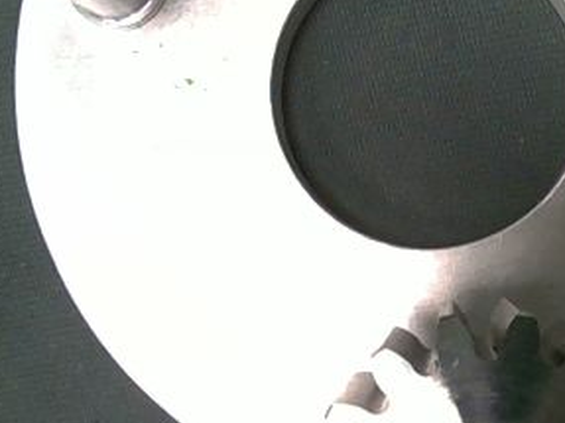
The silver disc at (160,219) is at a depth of 133 millimeters.
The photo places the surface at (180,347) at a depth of 132 millimeters.
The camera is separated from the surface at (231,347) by 130 millimeters.
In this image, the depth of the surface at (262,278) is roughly 129 millimeters.
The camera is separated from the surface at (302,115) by 133 millimeters.
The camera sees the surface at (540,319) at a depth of 120 millimeters.
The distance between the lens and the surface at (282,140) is 131 millimeters.
